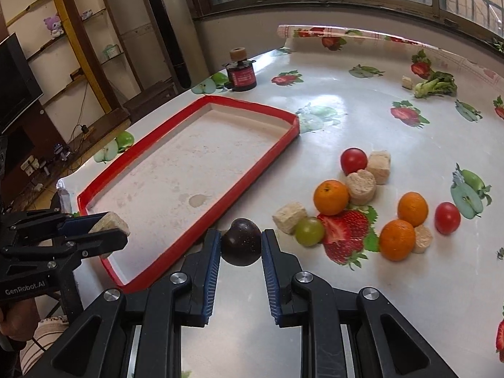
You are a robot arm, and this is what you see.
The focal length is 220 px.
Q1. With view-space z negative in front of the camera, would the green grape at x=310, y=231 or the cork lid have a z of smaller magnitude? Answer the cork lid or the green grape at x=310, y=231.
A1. the green grape

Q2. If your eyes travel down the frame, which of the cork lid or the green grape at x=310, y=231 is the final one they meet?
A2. the green grape

